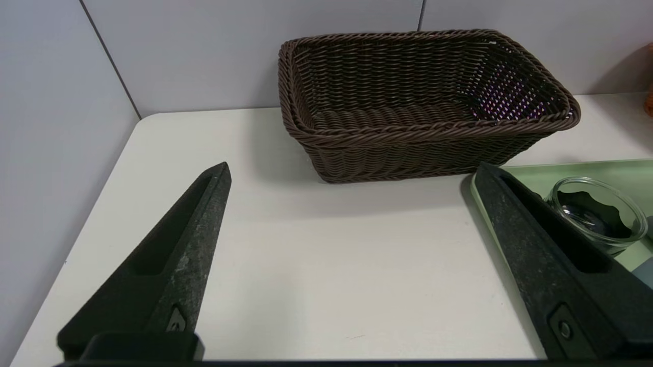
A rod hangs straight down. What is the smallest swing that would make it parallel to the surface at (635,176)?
Approx. 90 deg

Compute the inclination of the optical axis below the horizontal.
Approx. 48 deg

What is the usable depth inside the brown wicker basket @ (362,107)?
Approx. 94 mm

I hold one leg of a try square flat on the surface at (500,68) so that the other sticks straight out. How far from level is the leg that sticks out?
Approx. 11 deg

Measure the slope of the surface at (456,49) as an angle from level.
Approx. 89 deg

